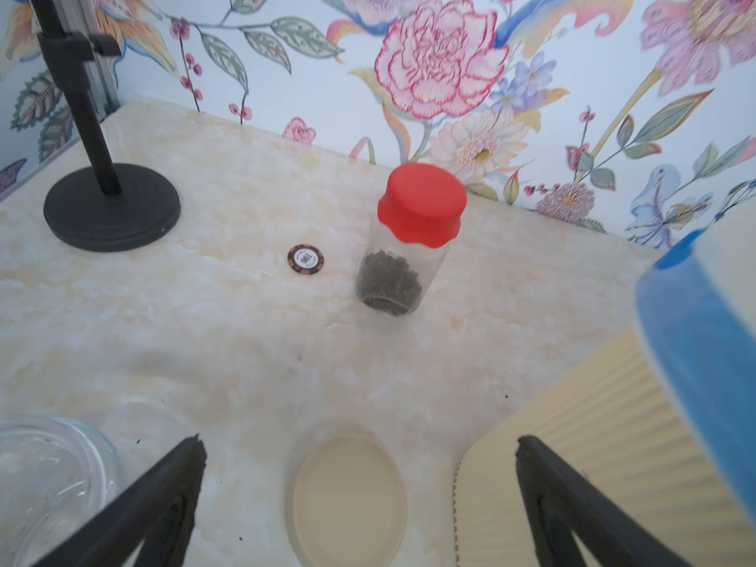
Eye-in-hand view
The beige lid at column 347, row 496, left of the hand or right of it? left
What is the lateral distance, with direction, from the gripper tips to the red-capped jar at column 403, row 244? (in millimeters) right: 33mm
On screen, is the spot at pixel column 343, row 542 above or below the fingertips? below
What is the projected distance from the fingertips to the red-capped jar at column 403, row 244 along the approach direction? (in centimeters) 17.6cm
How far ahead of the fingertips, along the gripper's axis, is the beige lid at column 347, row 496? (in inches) 3.0in
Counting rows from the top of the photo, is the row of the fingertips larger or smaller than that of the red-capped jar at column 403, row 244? larger
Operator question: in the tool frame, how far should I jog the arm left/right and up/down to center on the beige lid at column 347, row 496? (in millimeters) left: 11mm, then down: 150mm
